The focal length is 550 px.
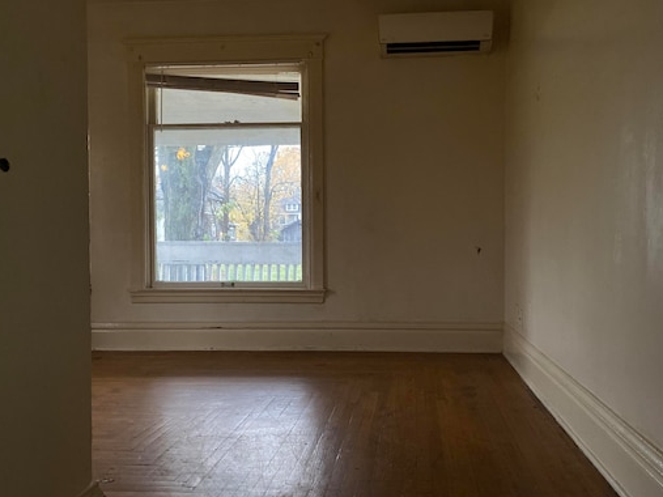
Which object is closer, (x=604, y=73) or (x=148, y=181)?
(x=604, y=73)

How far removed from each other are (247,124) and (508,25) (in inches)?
83.2

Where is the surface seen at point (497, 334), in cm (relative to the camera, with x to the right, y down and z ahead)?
(126, 65, 411)

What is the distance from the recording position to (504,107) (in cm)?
413

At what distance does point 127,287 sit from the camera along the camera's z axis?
4.52 meters

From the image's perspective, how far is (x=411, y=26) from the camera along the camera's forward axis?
4000mm

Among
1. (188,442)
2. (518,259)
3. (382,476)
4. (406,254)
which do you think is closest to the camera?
(382,476)

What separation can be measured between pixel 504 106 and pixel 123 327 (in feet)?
11.3

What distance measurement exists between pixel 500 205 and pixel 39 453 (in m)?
3.65

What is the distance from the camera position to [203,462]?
2003 millimetres

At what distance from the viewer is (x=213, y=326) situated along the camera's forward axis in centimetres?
445

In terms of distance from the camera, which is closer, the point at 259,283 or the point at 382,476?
the point at 382,476

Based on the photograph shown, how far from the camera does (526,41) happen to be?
3.39 metres

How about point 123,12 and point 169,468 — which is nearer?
point 169,468

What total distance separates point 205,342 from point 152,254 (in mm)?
827

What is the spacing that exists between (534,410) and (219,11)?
3723mm

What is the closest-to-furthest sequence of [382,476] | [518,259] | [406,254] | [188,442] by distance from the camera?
[382,476] < [188,442] < [518,259] < [406,254]

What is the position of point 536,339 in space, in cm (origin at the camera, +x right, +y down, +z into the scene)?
(116, 51, 304)

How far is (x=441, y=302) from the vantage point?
4206 mm

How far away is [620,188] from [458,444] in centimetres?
113

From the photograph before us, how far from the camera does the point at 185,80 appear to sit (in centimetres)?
455

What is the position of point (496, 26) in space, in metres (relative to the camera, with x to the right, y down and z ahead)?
(1.23, -1.65, 4.12)

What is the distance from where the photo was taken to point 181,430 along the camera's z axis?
2389 mm
